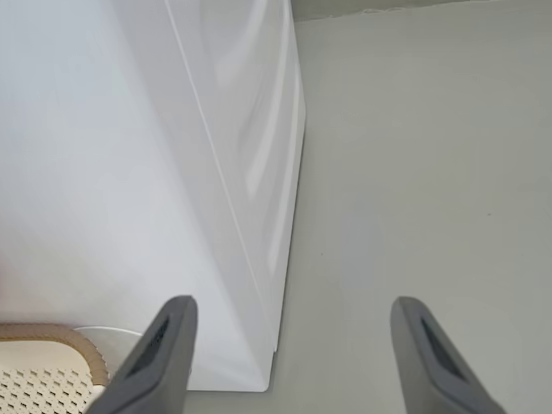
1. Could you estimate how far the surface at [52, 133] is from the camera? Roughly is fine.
It's 21 centimetres away.
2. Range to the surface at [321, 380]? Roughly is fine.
Somewhere near 41 centimetres.
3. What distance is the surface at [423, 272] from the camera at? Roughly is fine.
Somewhere near 47 centimetres.
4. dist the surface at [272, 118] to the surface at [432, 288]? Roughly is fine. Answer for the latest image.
Close to 21 centimetres.
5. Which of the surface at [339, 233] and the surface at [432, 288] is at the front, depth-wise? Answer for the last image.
It's the surface at [432, 288].
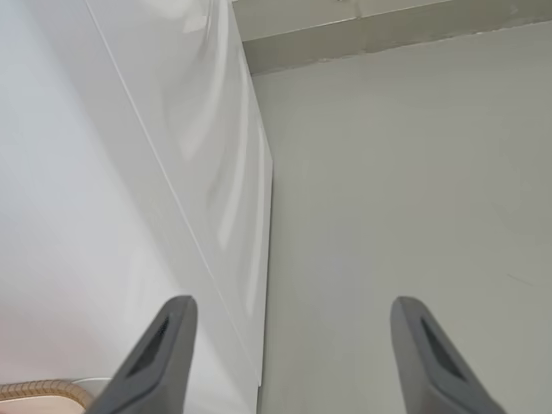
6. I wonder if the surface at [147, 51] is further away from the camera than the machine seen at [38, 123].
yes
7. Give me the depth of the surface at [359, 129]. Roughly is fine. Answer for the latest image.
The depth is 73 centimetres.
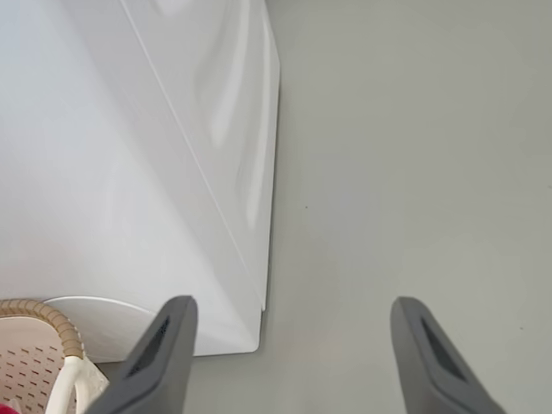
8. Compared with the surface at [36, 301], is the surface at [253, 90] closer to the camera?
no
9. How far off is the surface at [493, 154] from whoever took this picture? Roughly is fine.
About 47 centimetres from the camera.
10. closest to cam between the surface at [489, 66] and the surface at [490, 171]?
Pretty sure it's the surface at [490, 171].
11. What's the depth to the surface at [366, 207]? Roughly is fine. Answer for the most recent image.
47 centimetres.
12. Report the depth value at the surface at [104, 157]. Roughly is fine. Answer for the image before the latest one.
The surface at [104, 157] sits about 23 centimetres away.
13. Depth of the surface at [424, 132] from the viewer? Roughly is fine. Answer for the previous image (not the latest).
Close to 69 centimetres.
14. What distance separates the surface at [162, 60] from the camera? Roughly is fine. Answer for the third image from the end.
21 centimetres, roughly.
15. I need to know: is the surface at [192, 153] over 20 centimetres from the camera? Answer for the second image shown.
yes
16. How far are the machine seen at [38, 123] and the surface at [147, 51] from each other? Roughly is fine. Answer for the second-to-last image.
It's about 10 centimetres.
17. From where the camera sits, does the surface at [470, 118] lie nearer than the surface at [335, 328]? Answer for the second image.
no
